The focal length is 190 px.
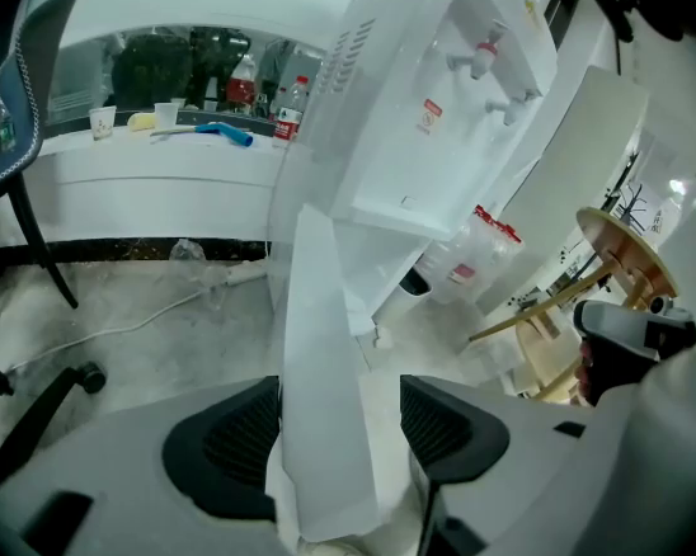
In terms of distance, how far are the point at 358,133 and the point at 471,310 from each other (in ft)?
4.01

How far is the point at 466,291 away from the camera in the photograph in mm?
959

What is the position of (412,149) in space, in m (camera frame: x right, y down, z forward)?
(0.089, -0.178, 0.230)

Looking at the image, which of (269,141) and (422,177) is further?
(269,141)

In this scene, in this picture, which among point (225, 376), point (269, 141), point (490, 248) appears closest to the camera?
point (225, 376)

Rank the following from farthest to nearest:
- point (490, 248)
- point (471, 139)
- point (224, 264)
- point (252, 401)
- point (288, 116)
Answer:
point (490, 248)
point (224, 264)
point (288, 116)
point (471, 139)
point (252, 401)

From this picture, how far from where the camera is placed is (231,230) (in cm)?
53.8

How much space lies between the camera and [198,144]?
33.7 centimetres

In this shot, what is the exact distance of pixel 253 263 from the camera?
23.55 inches

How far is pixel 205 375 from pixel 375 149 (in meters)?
0.55

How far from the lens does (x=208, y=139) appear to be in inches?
14.22

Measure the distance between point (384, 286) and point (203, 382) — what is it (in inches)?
20.28

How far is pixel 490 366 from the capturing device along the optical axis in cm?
82.0

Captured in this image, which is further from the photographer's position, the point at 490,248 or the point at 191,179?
the point at 490,248

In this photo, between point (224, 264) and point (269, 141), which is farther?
point (224, 264)

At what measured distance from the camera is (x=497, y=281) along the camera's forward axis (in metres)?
1.03

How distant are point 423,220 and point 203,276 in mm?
552

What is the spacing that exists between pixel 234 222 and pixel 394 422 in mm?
765

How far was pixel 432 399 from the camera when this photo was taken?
64 mm

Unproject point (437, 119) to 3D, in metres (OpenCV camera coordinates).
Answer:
(0.123, -0.216, 0.207)

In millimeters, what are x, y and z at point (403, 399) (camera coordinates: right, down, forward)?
(28, 62, 86)

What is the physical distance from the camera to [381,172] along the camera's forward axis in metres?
0.24

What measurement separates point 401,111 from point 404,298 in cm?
47.4
